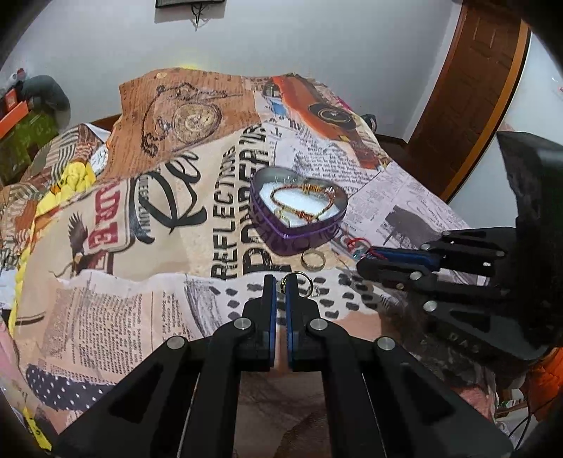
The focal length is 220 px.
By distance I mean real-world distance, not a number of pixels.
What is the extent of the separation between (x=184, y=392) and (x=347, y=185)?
0.942 ft

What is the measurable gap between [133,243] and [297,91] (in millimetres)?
703

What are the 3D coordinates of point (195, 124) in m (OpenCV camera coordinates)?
(-0.211, -0.251, 0.458)

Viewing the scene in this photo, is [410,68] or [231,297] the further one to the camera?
[410,68]

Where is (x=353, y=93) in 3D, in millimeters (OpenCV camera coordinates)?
(569, -1059, 1421)

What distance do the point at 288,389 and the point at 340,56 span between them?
171.4 centimetres

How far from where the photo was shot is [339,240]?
0.715ft

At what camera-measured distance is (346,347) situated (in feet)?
0.211

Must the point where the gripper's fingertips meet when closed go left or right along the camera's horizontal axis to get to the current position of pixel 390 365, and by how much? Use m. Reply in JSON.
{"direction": "right", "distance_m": 0.036}

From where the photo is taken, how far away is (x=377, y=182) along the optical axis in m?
0.309

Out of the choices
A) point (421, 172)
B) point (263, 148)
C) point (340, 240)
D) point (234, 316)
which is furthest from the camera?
point (421, 172)

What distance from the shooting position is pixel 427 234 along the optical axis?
23.7cm

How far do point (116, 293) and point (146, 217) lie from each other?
0.099 meters

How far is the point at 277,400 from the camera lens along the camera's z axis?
9.6cm

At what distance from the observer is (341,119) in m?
0.611

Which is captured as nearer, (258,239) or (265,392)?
(265,392)

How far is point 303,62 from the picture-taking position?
1.141 meters

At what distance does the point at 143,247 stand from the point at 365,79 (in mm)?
1821

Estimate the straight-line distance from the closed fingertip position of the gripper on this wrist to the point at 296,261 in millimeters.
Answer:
56

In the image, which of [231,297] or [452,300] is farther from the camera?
[231,297]

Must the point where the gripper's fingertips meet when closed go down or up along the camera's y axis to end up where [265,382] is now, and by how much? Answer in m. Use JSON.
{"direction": "down", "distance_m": 0.056}

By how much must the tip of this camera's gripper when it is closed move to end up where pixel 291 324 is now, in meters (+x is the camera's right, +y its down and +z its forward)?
(0.004, 0.004, -0.050)

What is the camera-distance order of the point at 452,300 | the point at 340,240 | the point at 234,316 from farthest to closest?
the point at 340,240 > the point at 234,316 > the point at 452,300

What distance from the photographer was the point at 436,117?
4.679ft

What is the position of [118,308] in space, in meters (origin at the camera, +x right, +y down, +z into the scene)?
(-0.125, 0.062, 0.122)

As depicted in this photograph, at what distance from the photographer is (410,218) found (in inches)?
10.05

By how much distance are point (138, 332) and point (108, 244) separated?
0.110m
